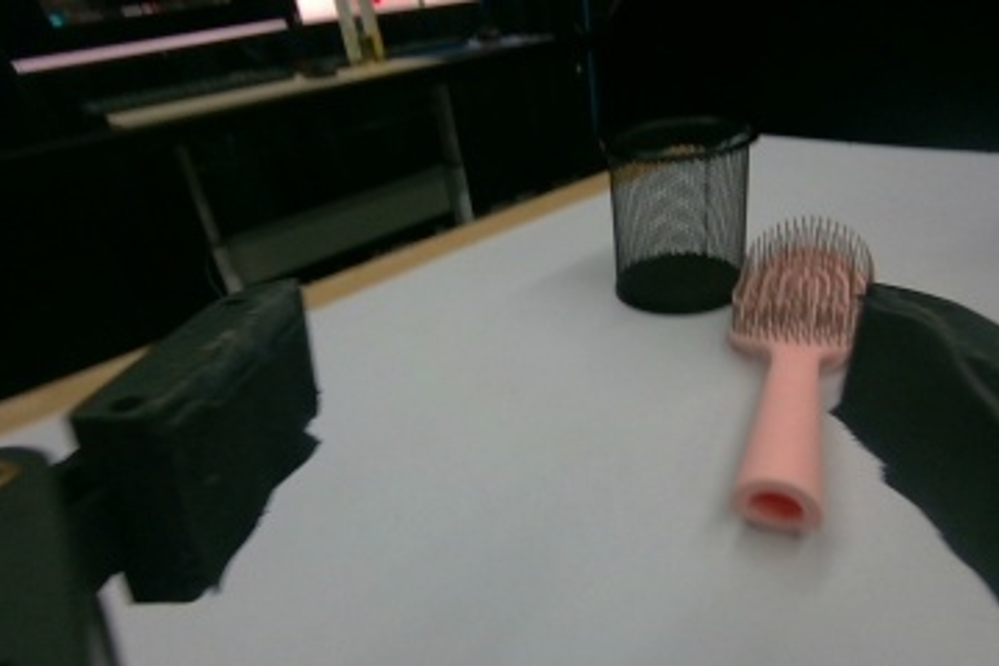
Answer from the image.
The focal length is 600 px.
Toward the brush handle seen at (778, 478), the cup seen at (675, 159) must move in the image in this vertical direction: down.
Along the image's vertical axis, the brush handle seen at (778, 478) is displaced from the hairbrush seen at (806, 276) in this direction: down.
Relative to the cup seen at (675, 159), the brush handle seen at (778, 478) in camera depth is closer.
